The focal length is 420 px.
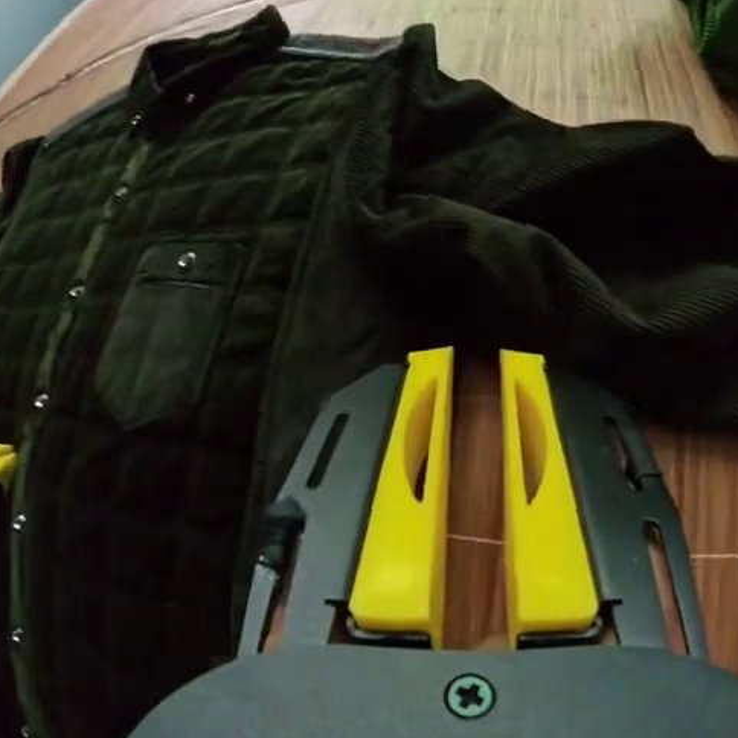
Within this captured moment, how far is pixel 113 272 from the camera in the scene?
0.991 feet

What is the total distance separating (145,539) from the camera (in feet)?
0.730

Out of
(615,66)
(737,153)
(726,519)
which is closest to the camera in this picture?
(726,519)

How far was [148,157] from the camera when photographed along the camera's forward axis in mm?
343

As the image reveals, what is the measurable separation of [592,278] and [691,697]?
17.2 centimetres

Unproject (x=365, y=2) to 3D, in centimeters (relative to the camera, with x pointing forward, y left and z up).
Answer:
(35.7, 3.0, 38.4)

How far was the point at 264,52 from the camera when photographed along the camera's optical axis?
33.3 centimetres

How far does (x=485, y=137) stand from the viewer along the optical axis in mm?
244

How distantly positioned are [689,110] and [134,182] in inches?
17.81

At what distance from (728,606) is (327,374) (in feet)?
0.741

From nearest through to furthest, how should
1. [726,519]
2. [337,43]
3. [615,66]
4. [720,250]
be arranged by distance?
1. [726,519]
2. [720,250]
3. [615,66]
4. [337,43]

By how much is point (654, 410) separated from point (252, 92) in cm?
38.6

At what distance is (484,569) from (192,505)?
0.510ft

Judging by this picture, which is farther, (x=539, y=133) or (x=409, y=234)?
(x=539, y=133)

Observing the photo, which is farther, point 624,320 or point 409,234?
point 409,234

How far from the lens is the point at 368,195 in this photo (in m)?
0.225

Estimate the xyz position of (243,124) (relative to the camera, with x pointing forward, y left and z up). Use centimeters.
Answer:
(31.3, 11.1, 19.4)

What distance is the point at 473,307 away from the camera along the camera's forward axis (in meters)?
0.178

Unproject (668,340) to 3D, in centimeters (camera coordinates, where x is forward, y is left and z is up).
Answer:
(14.8, -12.5, 1.3)

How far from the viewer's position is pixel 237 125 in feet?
1.031

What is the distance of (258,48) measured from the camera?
0.330m

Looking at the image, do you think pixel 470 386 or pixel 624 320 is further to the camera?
pixel 470 386

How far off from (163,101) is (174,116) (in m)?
0.023
